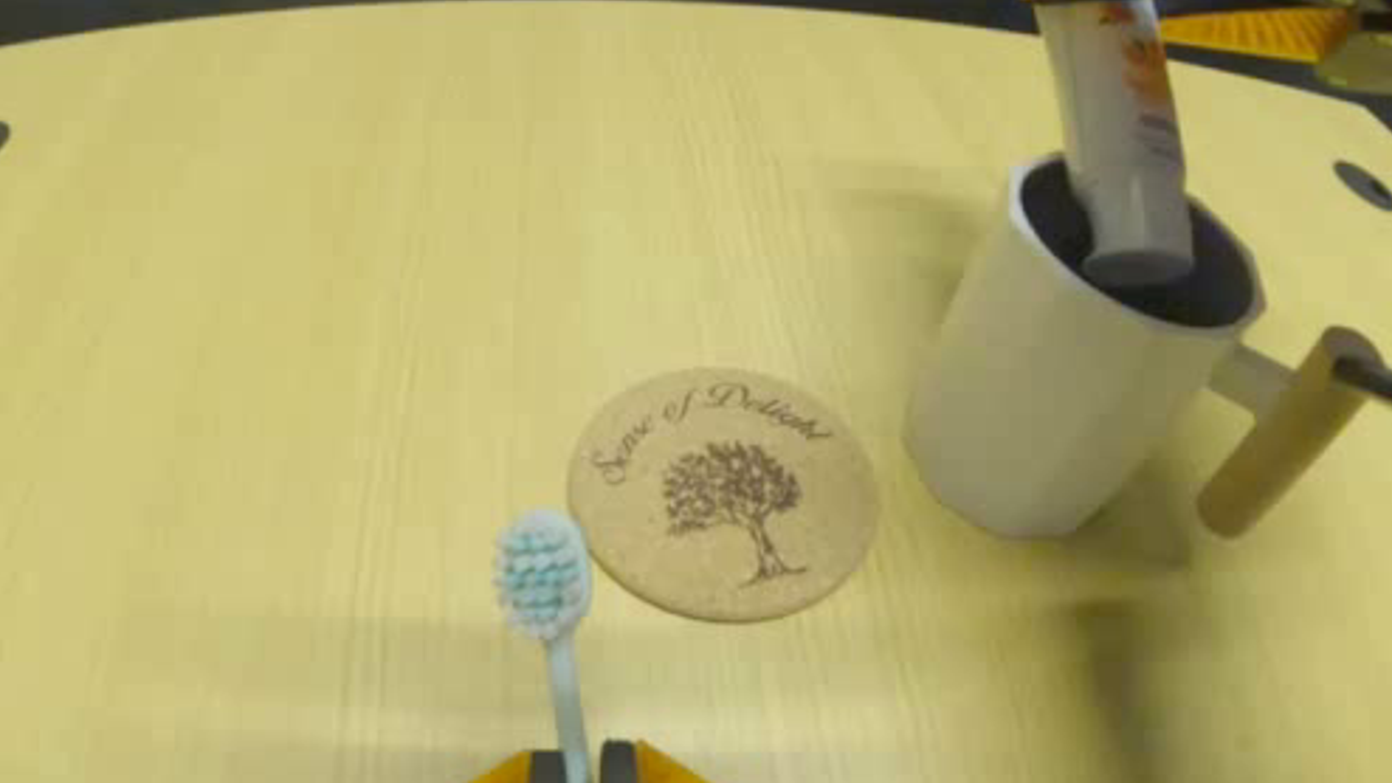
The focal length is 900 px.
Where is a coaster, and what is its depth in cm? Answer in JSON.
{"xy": [725, 491], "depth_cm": 31.4}
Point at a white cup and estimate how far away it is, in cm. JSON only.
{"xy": [1024, 406], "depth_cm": 26.1}
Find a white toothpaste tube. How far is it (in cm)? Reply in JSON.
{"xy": [1100, 21], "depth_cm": 22.4}
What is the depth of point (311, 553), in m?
0.294
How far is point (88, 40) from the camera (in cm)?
60.1
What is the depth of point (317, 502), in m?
0.308
